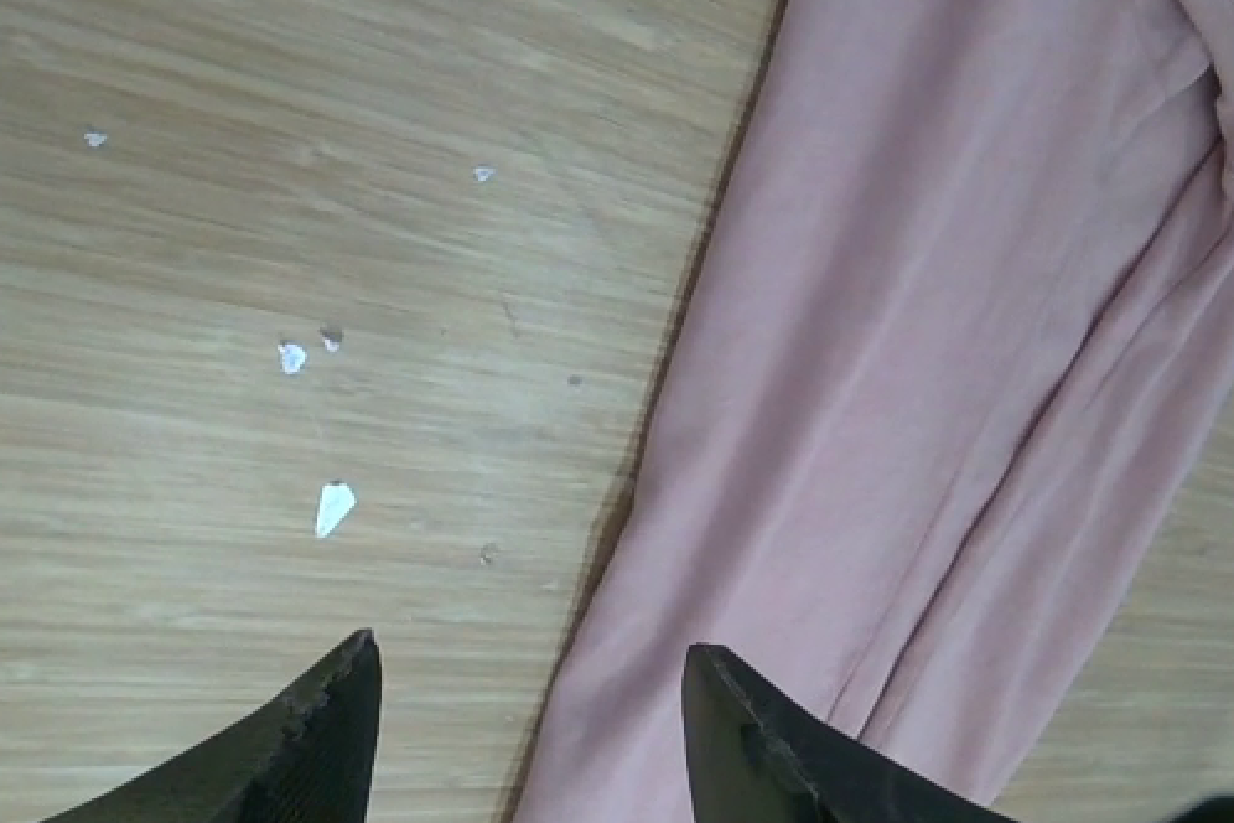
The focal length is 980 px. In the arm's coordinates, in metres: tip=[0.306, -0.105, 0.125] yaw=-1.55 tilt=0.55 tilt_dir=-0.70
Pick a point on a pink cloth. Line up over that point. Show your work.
Pink cloth: at (1044, 167)
Spot straight below the gripper: (370, 414)
Error right in the image ≈ 0.197 m
Error up in the image ≈ 0.052 m
Image right, in the arm's axes = (cos(yaw), sin(yaw)) = (cos(-1.55), sin(-1.55)) = (0.021, -1.000)
Image up, in the arm's axes = (-sin(yaw), cos(yaw)) = (1.000, 0.021)
Move = error right * image right + error up * image up = 0.197 * (0.021, -1.000) + 0.052 * (1.000, 0.021) = (0.056, -0.196) m
Goal = tip + move = (0.306, -0.105) + (0.056, -0.196) = (0.362, -0.301) m
Distance to move = sqrt(0.056^2 + (-0.196)^2) = 0.204 m
Lined up already (within 0.02 m)? 0.204 >= 0.02, so no
